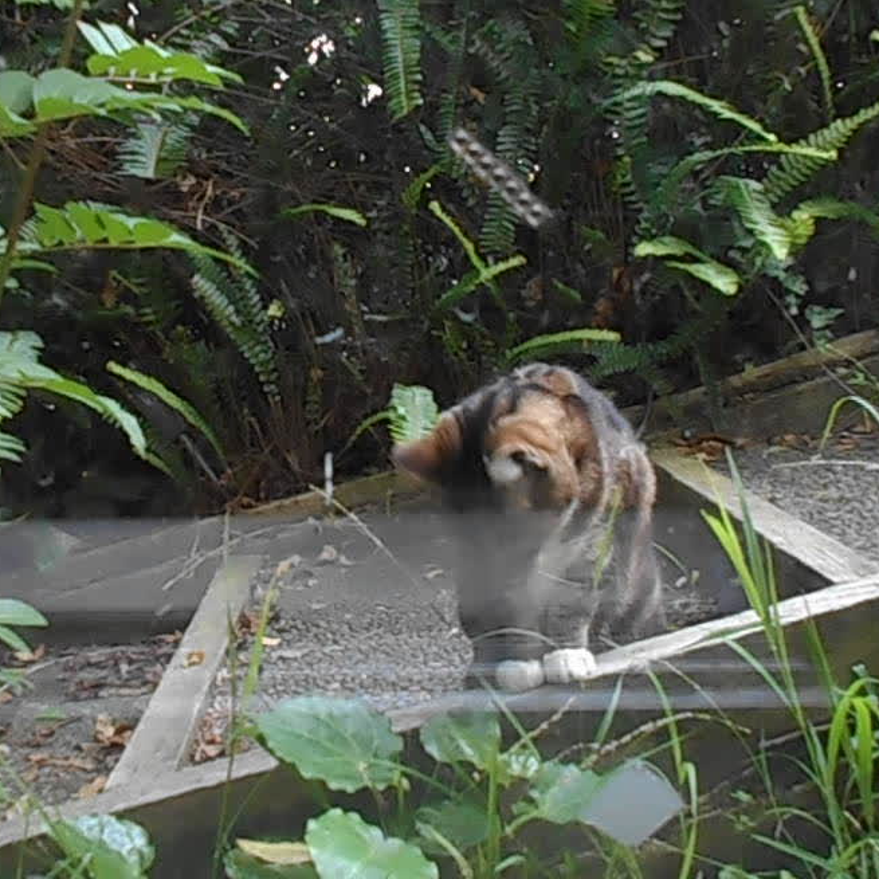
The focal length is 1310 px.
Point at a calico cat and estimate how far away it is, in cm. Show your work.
Location: (546, 525)
Edge pixels: (515, 371), (573, 681)
Size in the image = √((573 - 515)² + (681 - 371)²) = 315 px
True size ≈ 35.0 cm
Depth = focal length · true size / size in the image = 1310 · 35.0 / 315 = 145.6 cm
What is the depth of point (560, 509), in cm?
149.8
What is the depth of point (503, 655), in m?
1.424
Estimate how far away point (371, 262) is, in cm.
128.3
